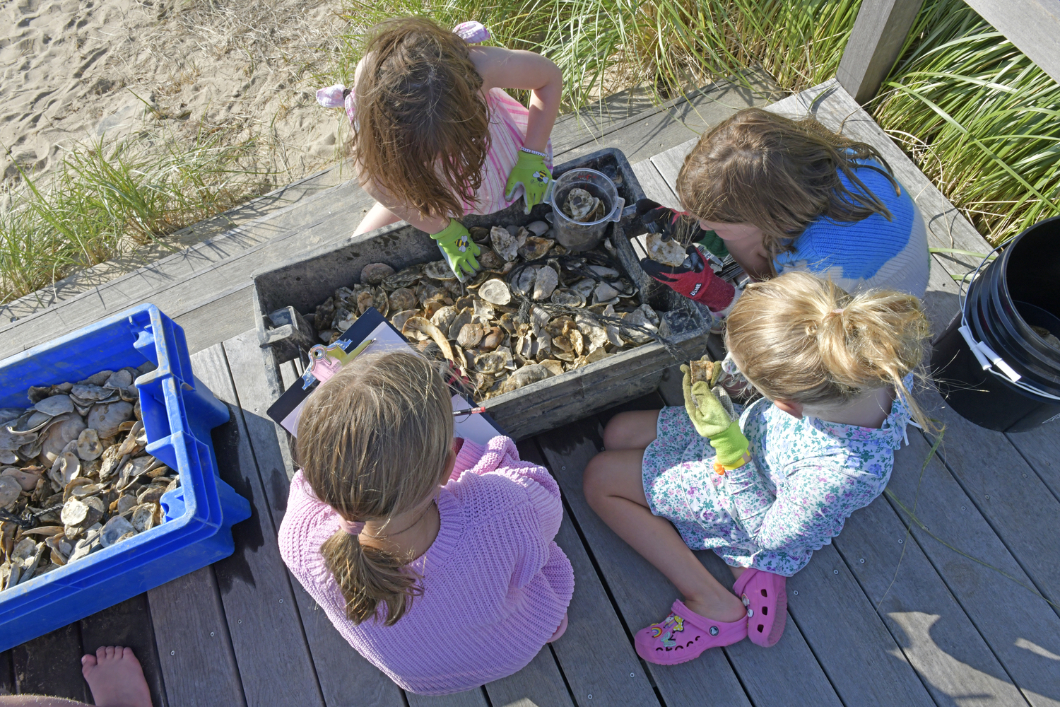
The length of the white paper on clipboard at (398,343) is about 30 centimeters.
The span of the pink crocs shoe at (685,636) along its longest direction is 17 centimeters.
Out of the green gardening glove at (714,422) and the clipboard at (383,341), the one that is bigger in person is the clipboard.
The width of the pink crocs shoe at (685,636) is 9 centimeters.
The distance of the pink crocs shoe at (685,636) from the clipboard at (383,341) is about 65 centimeters.
